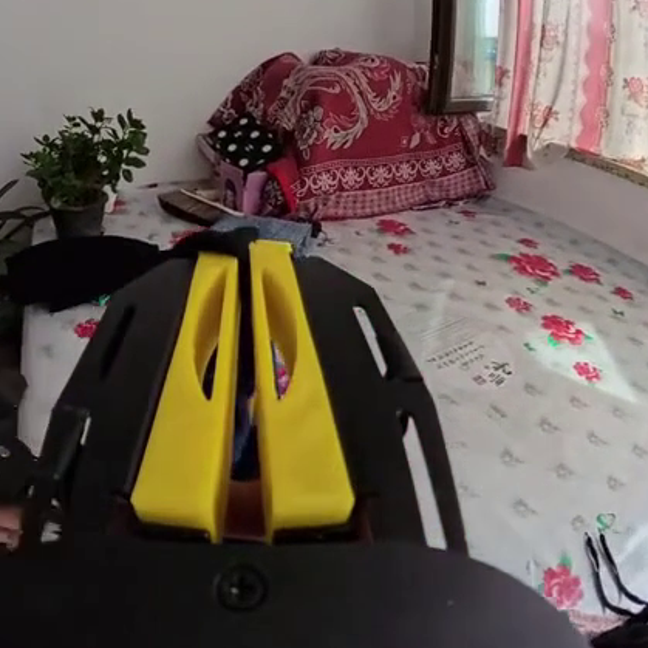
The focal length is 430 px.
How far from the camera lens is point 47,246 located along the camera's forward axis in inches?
47.90

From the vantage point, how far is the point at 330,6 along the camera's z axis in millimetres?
1918

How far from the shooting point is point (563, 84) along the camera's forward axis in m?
1.742

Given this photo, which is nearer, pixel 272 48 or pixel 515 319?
pixel 515 319

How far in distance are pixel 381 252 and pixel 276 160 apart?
0.599 metres

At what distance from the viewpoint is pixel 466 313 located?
4.887 ft

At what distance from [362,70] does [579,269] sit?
4.324 ft

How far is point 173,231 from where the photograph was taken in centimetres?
166.8

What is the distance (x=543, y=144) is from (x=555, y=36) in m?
0.536

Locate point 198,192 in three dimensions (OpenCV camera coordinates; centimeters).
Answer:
(-59.1, -62.4, 194.0)

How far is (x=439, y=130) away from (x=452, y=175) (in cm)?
24.8

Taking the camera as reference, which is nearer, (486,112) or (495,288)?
(495,288)

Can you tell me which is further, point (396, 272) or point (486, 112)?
point (486, 112)

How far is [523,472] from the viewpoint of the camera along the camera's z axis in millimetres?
969

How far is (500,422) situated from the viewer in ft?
3.590

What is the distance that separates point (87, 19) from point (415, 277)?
5.836 feet

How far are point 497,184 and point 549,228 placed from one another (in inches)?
15.83

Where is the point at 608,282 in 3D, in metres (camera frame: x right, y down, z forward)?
(1.269, -0.133, 1.742)

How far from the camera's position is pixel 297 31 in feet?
6.288

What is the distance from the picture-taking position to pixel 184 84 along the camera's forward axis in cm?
178.9

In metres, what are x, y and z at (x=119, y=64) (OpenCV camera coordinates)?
(-0.892, -1.169, 1.569)
